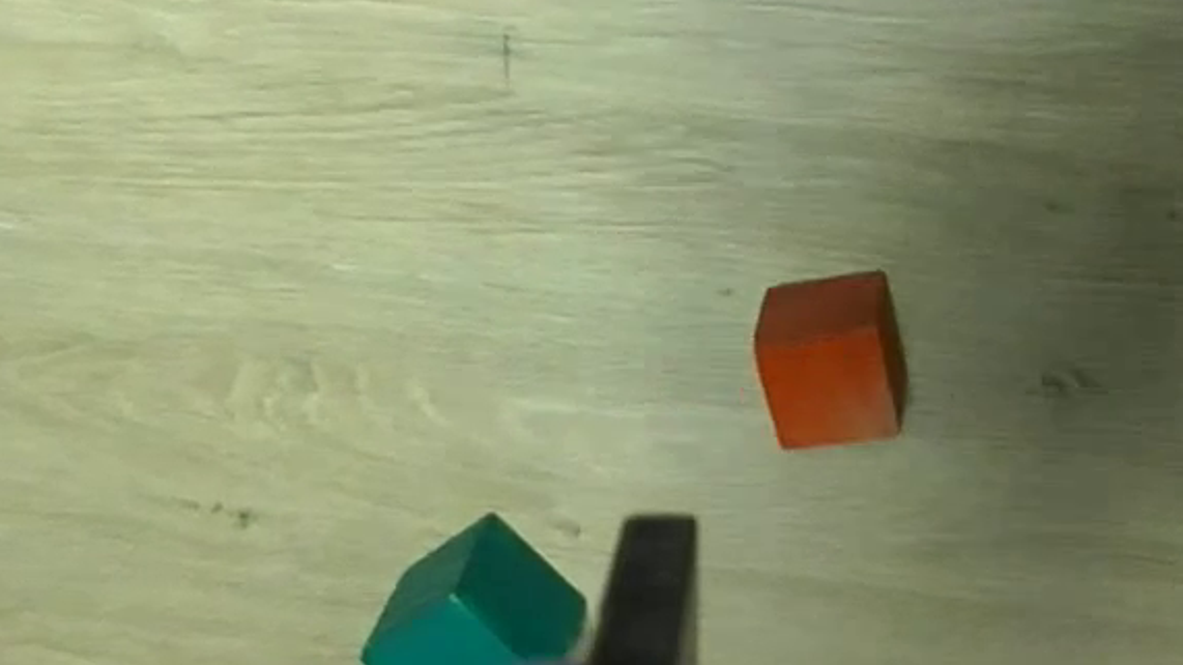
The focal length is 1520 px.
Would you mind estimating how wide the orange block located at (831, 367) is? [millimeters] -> approx. 46 millimeters
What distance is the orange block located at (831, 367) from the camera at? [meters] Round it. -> approx. 0.47 meters
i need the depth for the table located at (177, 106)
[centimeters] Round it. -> approx. 48 centimeters
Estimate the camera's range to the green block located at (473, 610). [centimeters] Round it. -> approx. 53 centimeters
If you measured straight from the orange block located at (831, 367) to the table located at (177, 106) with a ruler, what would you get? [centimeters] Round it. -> approx. 22 centimeters
